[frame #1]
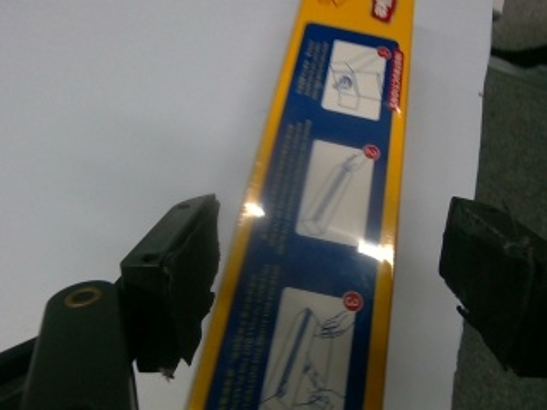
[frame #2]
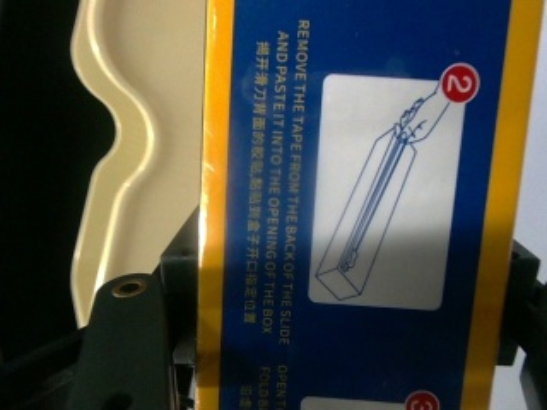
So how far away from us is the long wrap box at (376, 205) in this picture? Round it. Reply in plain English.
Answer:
From the viewpoint of this photo, the long wrap box at (376, 205) is 0.07 meters away.
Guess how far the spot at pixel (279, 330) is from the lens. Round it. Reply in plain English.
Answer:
In this image, the depth of the spot at pixel (279, 330) is roughly 0.07 meters.
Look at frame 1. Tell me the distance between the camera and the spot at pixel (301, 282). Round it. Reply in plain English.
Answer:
The spot at pixel (301, 282) lies at roughly 0.12 meters from the camera.
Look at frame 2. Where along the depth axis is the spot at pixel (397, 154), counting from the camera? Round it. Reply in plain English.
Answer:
The scene depth at the spot at pixel (397, 154) is 0.07 meters.
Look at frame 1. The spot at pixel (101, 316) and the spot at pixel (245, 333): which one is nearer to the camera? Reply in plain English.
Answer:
Of the spot at pixel (101, 316) and the spot at pixel (245, 333), the camera is closer to the spot at pixel (101, 316).
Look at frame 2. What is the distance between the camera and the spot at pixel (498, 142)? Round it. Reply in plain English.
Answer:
Looking through the camera, the spot at pixel (498, 142) is about 0.06 meters away.
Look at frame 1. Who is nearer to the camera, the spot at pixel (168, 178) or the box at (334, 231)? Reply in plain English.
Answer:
Between the spot at pixel (168, 178) and the box at (334, 231), the one that comes first in depth is the box at (334, 231).
